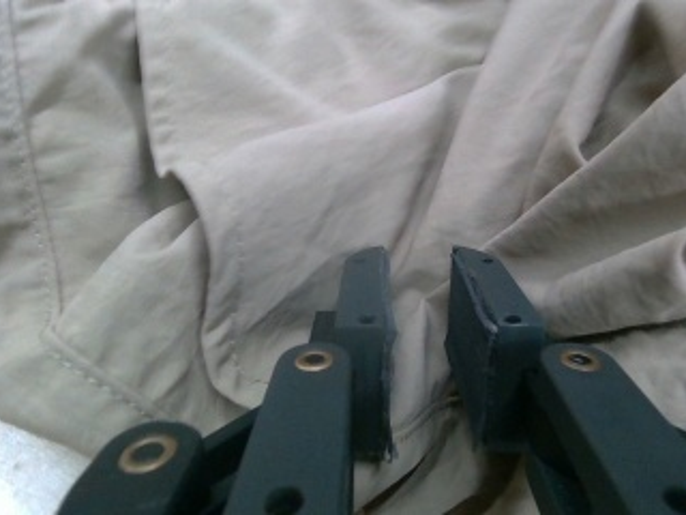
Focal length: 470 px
<question>Depth to the spot at pixel <341, 159>, please.
A. 0.129 m
B. 0.230 m</question>
<answer>A. 0.129 m</answer>
<question>Compute the depth of the spot at pixel <329, 131> in camera coordinates.
A. 0.289 m
B. 1.348 m
C. 0.624 m
D. 0.134 m</question>
<answer>D. 0.134 m</answer>
<question>I want to know how far the spot at pixel <228, 271> is from the camera.
A. 0.055 m
B. 0.106 m</question>
<answer>B. 0.106 m</answer>
<question>What's the straight distance from the spot at pixel <228, 271> over to the spot at pixel <256, 243>?</question>
<answer>0.009 m</answer>
<question>Range to the spot at pixel <256, 243>?
A. 0.068 m
B. 0.109 m
C. 0.027 m
D. 0.043 m</question>
<answer>B. 0.109 m</answer>
<question>camera to the spot at pixel <163, 179> longer than camera to the spot at pixel <275, 26>?
A. No
B. Yes</question>
<answer>A. No</answer>
